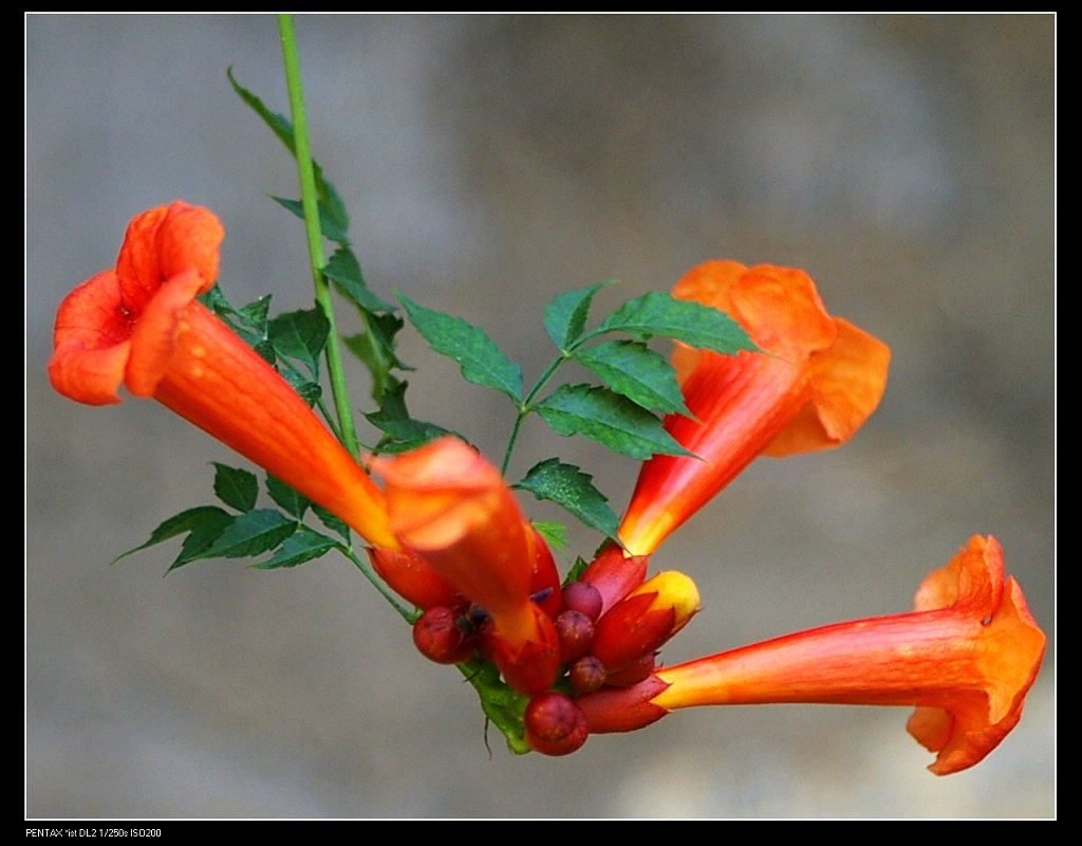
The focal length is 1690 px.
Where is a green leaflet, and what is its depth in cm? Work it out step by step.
Pixel: (607, 421)
Edge pixels: (544, 399), (690, 453)
Size in pixels = sqrt((690 - 544)^2 + (453 - 399)^2) = 156 px
Physical size: about 2.7 cm
Depth = focal length * physical size / size in pixels = 1690 * 2.7 / 156 = 29.2 cm
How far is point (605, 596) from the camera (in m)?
0.296
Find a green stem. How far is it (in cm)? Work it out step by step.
Pixel: (314, 232)
Edge pixels: (281, 14), (350, 453)
Size in pixels = sqrt((350 - 281)^2 + (453 - 14)^2) = 444 px
Physical size: about 8.6 cm
Depth = focal length * physical size / size in pixels = 1690 * 8.6 / 444 = 32.7 cm
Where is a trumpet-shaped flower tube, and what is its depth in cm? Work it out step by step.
Pixel: (877, 666)
Edge pixels: (579, 705), (1043, 643)
Size in pixels = sqrt((1043 - 579)^2 + (705 - 643)^2) = 468 px
Physical size: about 8.5 cm
Depth = focal length * physical size / size in pixels = 1690 * 8.5 / 468 = 30.7 cm
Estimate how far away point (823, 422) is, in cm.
34.5
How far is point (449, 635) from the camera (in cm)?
27.8
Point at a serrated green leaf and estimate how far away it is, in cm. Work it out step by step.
Pixel: (676, 324)
Edge pixels: (612, 313), (757, 348)
Size in pixels = sqrt((757 - 612)^2 + (348 - 313)^2) = 149 px
Physical size: about 2.7 cm
Depth = focal length * physical size / size in pixels = 1690 * 2.7 / 149 = 30.6 cm
